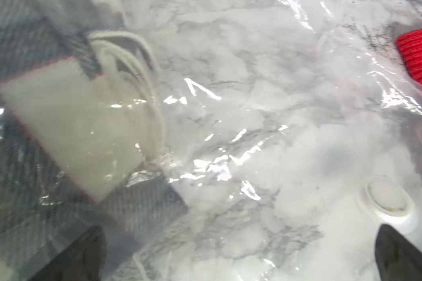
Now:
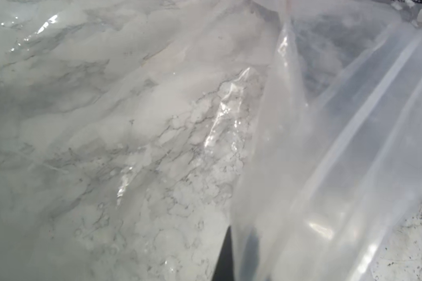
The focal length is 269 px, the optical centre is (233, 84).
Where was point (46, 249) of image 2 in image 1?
out of view
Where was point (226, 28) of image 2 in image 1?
[392, 167]
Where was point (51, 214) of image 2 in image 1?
out of view
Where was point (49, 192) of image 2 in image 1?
out of view
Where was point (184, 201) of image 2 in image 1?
out of view
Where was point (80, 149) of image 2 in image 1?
out of view
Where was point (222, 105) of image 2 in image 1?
out of view
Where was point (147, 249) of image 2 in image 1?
out of view
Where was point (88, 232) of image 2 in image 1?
out of view
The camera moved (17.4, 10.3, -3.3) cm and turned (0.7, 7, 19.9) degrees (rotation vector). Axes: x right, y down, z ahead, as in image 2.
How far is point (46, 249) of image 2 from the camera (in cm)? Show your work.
Same point in image 1: out of view, so can't triangulate
Estimated depth ≈ 19.1 cm
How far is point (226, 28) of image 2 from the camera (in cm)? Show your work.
Same point in image 1: (392, 167)
Lens distortion: small, but non-square pixels can throw off triangulation
Estimated depth ≈ 36.3 cm
